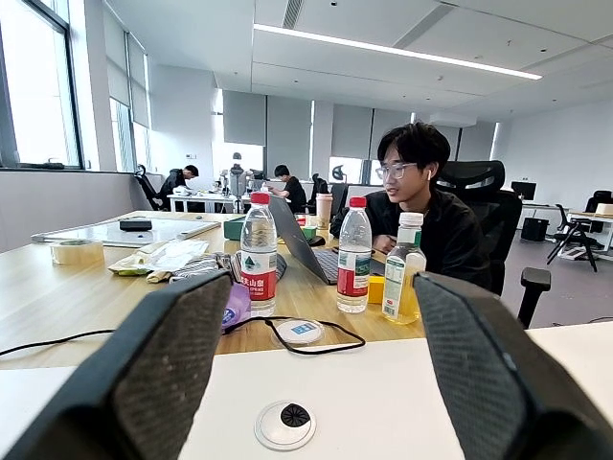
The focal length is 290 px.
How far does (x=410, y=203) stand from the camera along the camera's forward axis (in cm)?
98.7

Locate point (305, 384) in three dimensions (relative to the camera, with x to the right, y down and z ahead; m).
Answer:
(-0.014, 0.153, 0.337)

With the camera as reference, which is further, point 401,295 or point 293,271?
point 293,271

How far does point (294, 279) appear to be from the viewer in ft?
2.329

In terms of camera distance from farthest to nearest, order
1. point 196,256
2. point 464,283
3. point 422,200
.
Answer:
point 422,200 → point 196,256 → point 464,283

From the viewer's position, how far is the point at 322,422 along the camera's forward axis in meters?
0.288

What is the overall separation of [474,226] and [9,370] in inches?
43.52

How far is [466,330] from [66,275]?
813 mm

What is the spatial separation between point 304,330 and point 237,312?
118mm

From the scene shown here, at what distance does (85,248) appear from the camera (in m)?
0.717

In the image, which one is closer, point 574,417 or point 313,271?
point 574,417

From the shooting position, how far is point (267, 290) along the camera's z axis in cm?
52.2

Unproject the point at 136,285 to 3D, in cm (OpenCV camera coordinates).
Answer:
(-37.7, 6.7, 60.7)

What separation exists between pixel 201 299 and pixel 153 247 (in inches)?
33.40

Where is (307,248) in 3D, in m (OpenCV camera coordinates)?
(-0.021, -0.010, 0.712)

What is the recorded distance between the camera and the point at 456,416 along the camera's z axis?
0.073 metres

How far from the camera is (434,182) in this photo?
96.9 centimetres

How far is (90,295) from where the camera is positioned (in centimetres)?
54.7

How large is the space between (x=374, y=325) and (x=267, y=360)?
0.707 feet

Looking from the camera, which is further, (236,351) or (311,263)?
(311,263)

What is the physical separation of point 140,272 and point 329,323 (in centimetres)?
46.2

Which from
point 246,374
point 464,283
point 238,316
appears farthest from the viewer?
point 238,316

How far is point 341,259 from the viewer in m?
0.561
